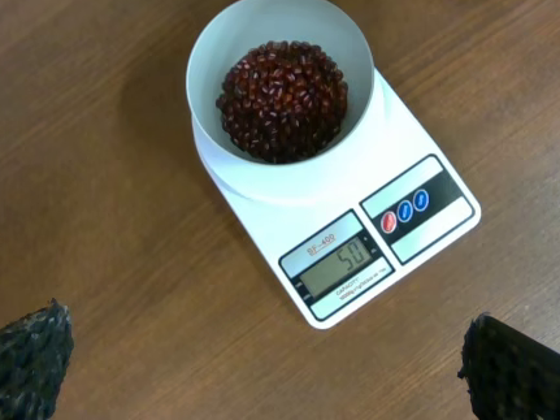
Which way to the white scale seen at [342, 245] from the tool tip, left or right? Looks like right.
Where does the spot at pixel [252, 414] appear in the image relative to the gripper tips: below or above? In the image, the spot at pixel [252, 414] is below the gripper tips.
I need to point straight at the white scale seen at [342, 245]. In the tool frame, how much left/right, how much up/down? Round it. Move the gripper 5 cm right and 10 cm down.
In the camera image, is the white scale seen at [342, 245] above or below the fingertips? The white scale seen at [342, 245] appears above the fingertips in the camera image.
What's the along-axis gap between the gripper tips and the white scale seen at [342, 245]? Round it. 19 cm or so.
